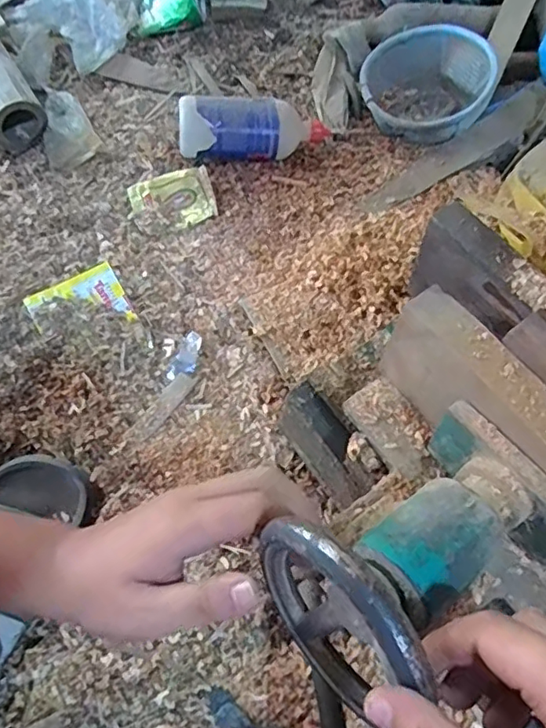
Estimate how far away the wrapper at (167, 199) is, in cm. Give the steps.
Endpoints: (132, 215), (213, 190)
Real span ≈ 10.3 cm
Span in the image = √((213 − 132)² + (215 − 190)²) = 85 px
Focal length ≈ 580 px
Depth = focal length × real span / span in the image = 580 × 10.3 / 85 = 70.3 cm
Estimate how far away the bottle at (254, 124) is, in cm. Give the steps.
Endpoints: (178, 131), (331, 132)
Real span ≈ 19.1 cm
Span in the image = √((331 − 178)² + (132 − 131)²) = 153 px
Depth = focal length × real span / span in the image = 580 × 19.1 / 153 = 72.4 cm
